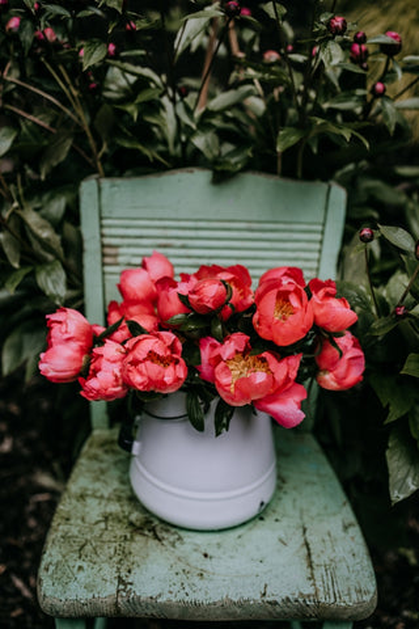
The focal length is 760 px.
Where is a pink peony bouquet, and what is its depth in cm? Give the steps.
Location: (210, 341)
Edges: (47, 343), (356, 341)
Size in pixels = sqrt((356 - 47)^2 + (343 - 341)^2) = 309 px
Physical size: about 38.7 cm
Depth = focal length * physical size / size in pixels = 760 * 38.7 / 309 = 95.2 cm
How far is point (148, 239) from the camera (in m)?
1.20
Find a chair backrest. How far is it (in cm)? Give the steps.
Location: (206, 227)
Edges: (85, 240), (342, 214)
Size in pixels = sqrt((342 - 85)^2 + (240 - 214)^2) = 258 px
Physical size: about 40.4 cm
Depth = focal length * physical size / size in pixels = 760 * 40.4 / 258 = 119.0 cm
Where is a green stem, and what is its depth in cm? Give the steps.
Location: (212, 59)
Edges: (194, 108), (229, 17)
Size in pixels = sqrt((229 - 194)^2 + (108 - 17)^2) = 97 px
Physical size: about 14.7 cm
Depth = focal length * physical size / size in pixels = 760 * 14.7 / 97 = 115.2 cm
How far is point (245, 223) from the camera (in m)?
1.19
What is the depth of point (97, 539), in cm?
107.3
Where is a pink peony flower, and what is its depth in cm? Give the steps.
Location: (253, 378)
Edges: (200, 346), (303, 413)
Size in pixels = sqrt((303 - 200)^2 + (413 - 346)^2) = 123 px
Physical size: about 15.0 cm
Depth = focal length * physical size / size in pixels = 760 * 15.0 / 123 = 92.7 cm
